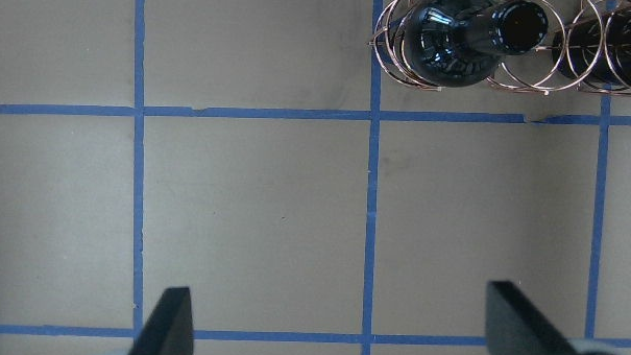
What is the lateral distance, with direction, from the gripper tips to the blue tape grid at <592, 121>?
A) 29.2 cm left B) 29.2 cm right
B
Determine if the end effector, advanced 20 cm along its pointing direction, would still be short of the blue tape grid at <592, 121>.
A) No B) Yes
B
